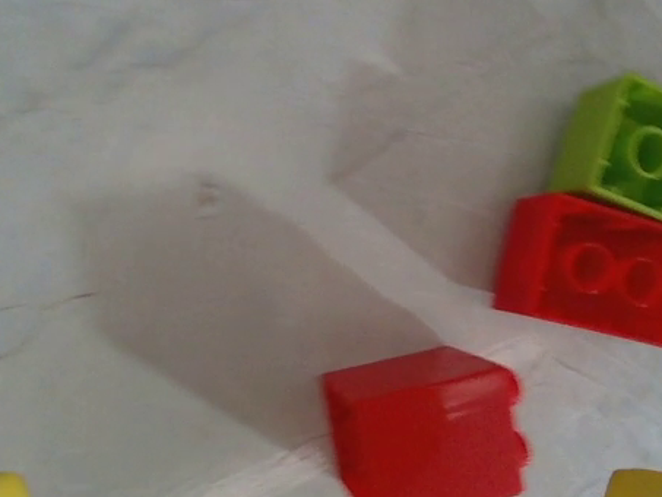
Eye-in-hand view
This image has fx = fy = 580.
- nearer of the green brick near [642, 149] and the loose red brick near [423, 437]: loose red brick
- the table near [72, 108]–the green brick near [642, 149] distance (centimeters): 14.8
- the table near [72, 108] depth from viewpoint (centimeters): 14.0
- point [0, 418] depth estimate (centimeters): 13.5
- camera range to point [208, 469] (centimeters): 14.7
